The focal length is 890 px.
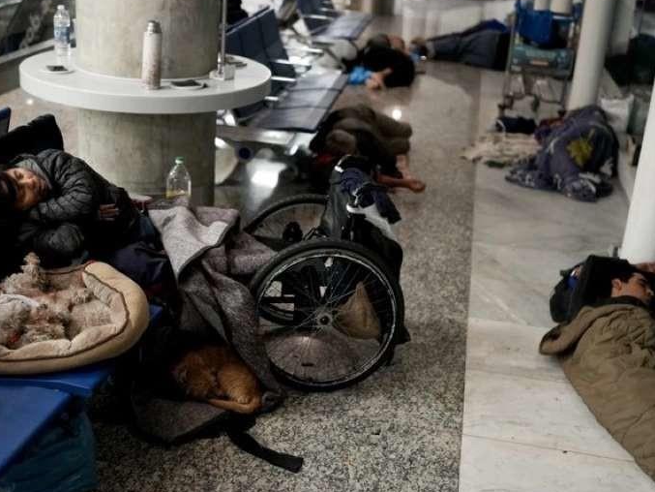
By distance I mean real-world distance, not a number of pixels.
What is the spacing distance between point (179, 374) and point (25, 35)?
6.63 metres

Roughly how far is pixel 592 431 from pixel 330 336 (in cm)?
111

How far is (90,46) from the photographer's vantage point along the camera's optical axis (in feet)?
13.9

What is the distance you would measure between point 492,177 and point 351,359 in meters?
3.29

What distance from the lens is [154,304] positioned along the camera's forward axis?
3.31 metres

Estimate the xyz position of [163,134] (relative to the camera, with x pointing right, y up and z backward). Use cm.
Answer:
(-81, 55, -436)

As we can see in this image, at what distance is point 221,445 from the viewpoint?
127 inches

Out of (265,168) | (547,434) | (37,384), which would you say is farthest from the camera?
(265,168)

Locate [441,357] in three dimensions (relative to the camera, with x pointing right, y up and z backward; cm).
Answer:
(51, -50, -400)

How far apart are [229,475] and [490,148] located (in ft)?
15.5

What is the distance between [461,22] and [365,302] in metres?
12.1

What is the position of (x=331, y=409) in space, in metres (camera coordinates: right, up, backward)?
(0.01, -0.64, -3.50)

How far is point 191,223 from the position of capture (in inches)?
141

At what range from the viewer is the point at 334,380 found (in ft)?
11.8

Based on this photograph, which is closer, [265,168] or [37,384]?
[37,384]

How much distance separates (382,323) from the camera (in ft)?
11.8

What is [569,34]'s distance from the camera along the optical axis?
9.18 m

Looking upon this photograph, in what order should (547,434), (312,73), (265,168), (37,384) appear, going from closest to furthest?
(37,384) → (547,434) → (265,168) → (312,73)

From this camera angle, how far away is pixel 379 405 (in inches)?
140

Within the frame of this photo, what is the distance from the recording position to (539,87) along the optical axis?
1031cm

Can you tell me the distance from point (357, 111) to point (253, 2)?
943cm

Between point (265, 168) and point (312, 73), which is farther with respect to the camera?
point (312, 73)

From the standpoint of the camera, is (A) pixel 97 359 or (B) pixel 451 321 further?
(B) pixel 451 321
